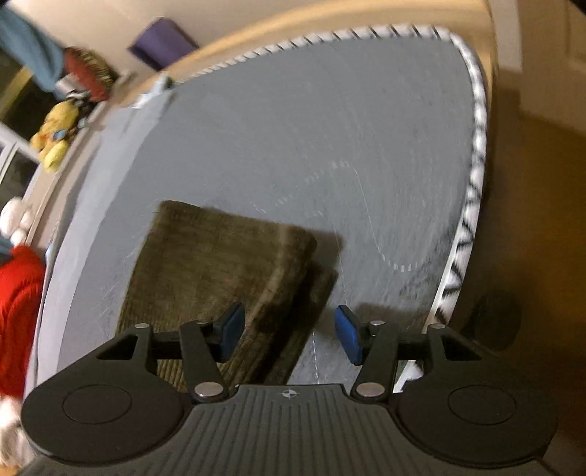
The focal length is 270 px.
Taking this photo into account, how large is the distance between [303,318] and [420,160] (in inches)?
6.10

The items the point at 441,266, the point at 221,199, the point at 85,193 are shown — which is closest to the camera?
the point at 441,266

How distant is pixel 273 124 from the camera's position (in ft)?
1.038

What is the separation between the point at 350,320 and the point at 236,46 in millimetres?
599

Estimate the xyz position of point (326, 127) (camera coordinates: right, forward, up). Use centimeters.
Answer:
(3.7, 26.3, 12.1)

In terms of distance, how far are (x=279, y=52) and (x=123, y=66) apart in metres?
1.229

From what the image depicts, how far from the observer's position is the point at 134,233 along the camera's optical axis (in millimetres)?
444

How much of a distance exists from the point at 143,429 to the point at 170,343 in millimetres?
49

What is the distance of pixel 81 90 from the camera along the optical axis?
100.3cm

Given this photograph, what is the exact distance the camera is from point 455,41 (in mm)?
211

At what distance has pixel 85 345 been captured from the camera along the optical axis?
0.417m

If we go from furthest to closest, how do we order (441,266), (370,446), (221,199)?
(221,199), (441,266), (370,446)

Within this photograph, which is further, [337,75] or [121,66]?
[121,66]

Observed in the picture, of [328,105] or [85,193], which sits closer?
[328,105]

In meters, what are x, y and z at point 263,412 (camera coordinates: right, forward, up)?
(-0.006, 0.051, -0.036)

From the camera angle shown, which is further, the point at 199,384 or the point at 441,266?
the point at 441,266

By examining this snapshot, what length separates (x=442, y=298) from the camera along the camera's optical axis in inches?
6.32

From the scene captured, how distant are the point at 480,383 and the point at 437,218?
14.7cm

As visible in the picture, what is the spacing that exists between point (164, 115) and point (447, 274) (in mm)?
697

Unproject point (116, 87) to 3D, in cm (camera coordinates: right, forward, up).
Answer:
(-91.1, 104.3, 82.8)

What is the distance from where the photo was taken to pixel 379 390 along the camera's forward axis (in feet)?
0.186

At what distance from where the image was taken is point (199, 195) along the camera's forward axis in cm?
35.9

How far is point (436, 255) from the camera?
0.557 feet
